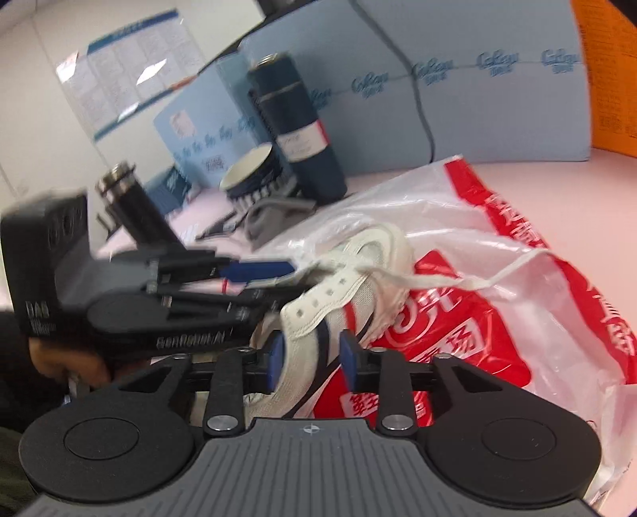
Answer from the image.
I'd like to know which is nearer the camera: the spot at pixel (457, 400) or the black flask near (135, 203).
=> The spot at pixel (457, 400)
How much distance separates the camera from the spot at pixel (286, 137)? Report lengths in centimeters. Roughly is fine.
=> 37 cm
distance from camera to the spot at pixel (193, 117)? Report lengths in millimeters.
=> 602 mm
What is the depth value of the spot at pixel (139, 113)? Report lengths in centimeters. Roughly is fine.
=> 179 cm
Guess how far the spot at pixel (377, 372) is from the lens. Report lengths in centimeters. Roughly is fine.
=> 9 cm
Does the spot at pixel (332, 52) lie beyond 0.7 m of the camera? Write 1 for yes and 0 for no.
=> 0
